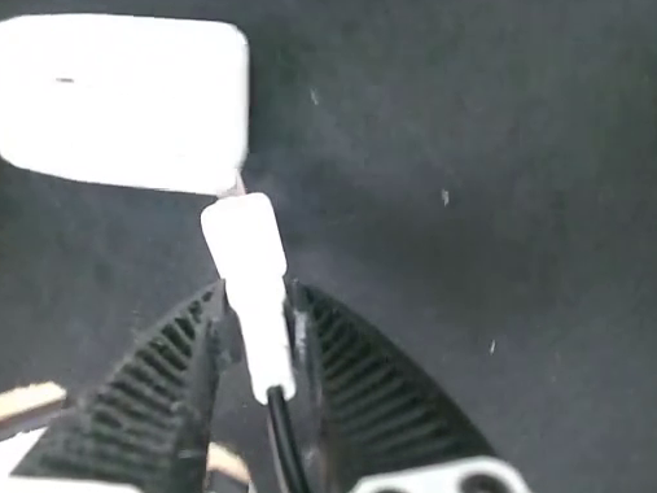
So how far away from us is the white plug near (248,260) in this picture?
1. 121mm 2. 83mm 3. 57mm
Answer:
1
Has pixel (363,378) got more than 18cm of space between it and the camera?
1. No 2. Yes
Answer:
1
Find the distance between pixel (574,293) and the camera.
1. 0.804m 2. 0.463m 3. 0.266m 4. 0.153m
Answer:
4
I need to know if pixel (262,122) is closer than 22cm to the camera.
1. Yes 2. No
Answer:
1
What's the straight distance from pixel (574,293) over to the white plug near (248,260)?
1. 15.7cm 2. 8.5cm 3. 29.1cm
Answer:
2
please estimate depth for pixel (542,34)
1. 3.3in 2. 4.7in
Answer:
2
